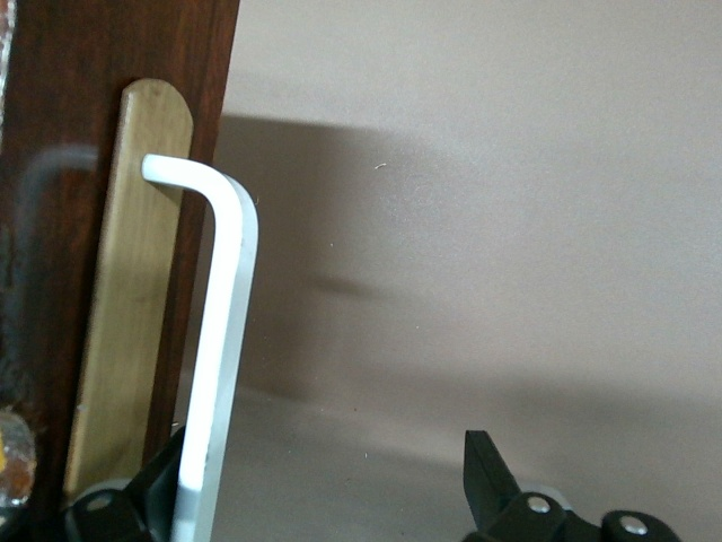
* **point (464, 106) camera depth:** 0.25 m.
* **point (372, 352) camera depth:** 0.26 m.
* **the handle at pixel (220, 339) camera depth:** 0.11 m.
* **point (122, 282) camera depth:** 0.12 m.
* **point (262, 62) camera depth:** 0.27 m.
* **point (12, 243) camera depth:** 0.10 m.
